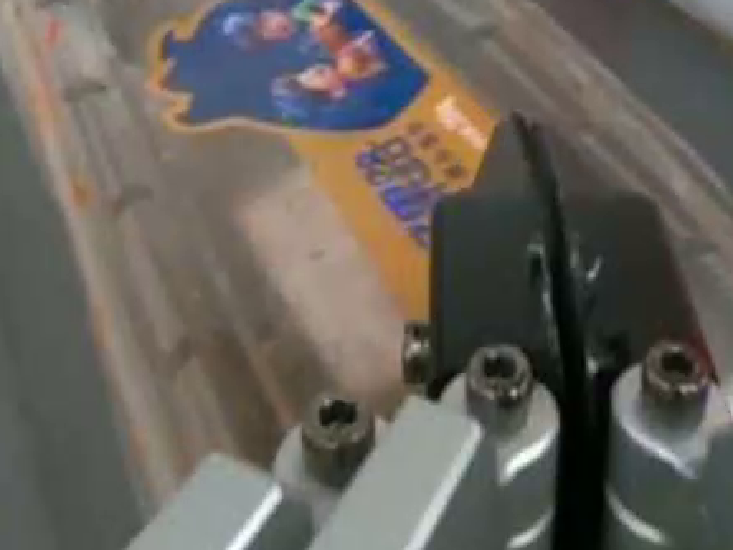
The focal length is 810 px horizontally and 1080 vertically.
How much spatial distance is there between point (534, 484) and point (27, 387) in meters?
0.119

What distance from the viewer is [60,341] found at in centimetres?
17.9

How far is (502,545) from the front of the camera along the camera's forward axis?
0.090 m

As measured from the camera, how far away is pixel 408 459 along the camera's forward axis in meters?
0.082

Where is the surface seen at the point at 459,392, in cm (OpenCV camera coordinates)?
(1.1, 1.0, 9.3)

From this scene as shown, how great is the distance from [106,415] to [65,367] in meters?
0.014

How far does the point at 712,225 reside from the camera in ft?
0.819

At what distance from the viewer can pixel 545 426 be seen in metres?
0.089

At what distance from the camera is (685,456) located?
0.280 ft

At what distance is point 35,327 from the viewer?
0.592ft

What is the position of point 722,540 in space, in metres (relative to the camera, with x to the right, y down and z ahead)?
(0.038, 0.021, 0.083)

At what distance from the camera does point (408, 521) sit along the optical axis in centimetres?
7.5

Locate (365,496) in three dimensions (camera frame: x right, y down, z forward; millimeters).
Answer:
(0, 16, 78)

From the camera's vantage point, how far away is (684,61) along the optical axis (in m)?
0.315
